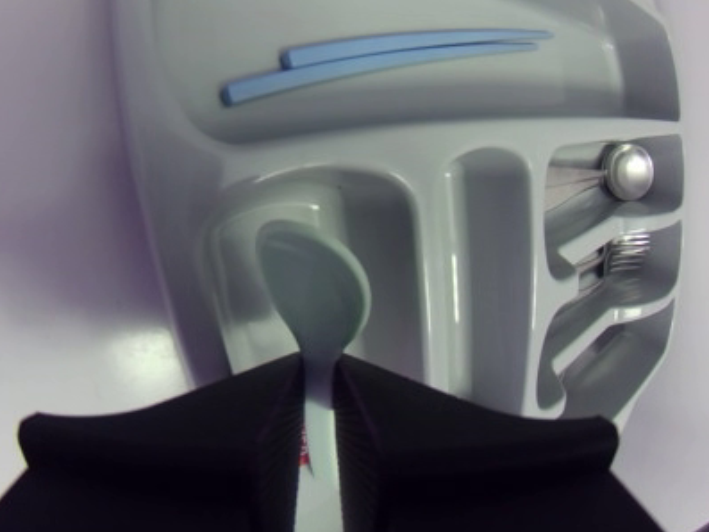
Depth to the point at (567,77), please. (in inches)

about 8.3 in

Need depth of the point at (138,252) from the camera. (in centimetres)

about 11.0 cm

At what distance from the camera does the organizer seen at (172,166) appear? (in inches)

about 3.2 in

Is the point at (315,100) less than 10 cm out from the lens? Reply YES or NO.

NO

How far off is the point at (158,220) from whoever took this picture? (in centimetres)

about 8.4 cm

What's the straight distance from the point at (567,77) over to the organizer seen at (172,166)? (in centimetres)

about 23.9 cm

